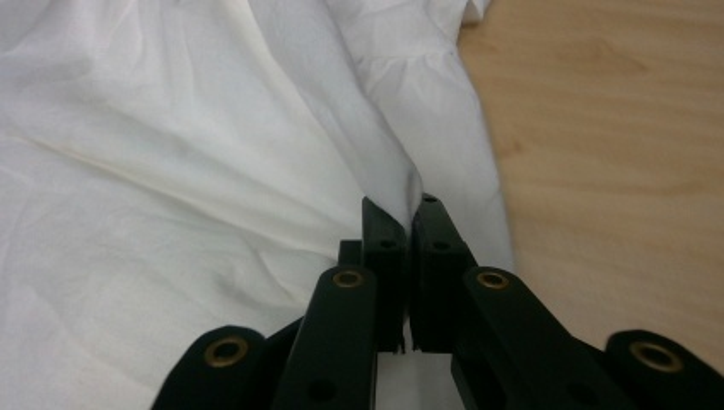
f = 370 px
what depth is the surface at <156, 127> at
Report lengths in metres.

0.165m

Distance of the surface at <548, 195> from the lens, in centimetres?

14.4cm

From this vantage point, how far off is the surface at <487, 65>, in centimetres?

18.0cm

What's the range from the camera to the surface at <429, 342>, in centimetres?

7.8cm

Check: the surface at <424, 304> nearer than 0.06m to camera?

No

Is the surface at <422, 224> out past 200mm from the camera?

No

